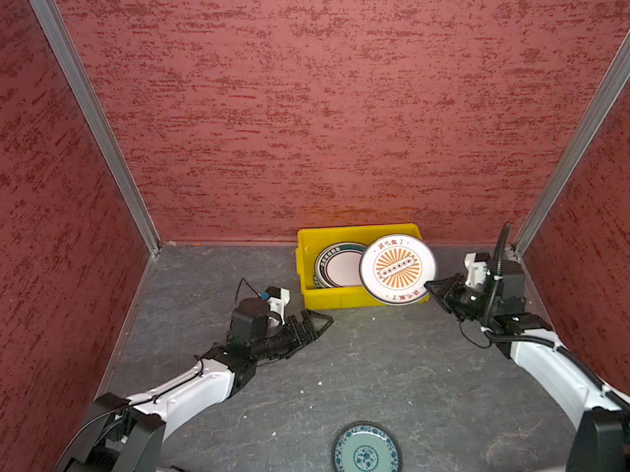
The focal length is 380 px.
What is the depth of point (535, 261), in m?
1.219
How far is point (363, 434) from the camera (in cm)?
85.8
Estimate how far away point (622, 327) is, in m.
0.856
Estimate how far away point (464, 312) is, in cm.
76.4
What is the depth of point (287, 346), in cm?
76.7
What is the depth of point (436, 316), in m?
1.077
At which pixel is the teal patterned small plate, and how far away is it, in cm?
(367, 455), 82.8 cm
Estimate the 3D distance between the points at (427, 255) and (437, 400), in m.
0.349
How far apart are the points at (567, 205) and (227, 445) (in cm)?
108.3
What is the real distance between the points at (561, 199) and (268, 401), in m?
0.986
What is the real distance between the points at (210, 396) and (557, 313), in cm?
98.9
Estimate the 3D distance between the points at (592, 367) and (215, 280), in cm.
103.1
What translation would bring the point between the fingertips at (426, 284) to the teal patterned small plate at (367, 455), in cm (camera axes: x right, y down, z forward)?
-14.0, 37.1, -4.7
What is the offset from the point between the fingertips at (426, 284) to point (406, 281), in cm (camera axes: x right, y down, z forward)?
-4.1, -0.7, 2.0
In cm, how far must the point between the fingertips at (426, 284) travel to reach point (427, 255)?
7.6
